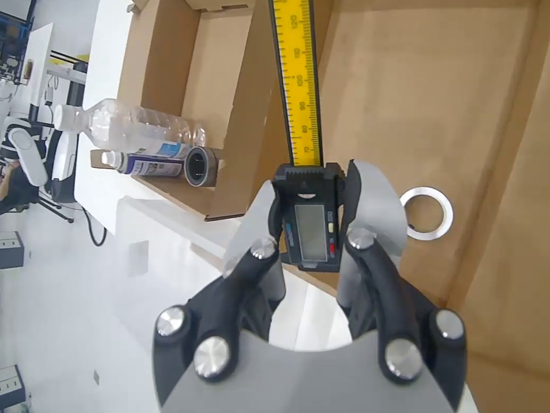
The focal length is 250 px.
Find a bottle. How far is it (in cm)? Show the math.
Position in the image: (115, 125)
Endpoints: (122, 152), (134, 106)
Apparent size = √((134 - 122)² + (152 - 106)²) = 48 px
Real size ≈ 6.1 cm
Distance from the camera = focal length × real size / apparent size = 250 × 6.1 / 48 = 31.8 cm
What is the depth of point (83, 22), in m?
2.922
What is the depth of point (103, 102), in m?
0.294
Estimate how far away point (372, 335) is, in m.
0.064
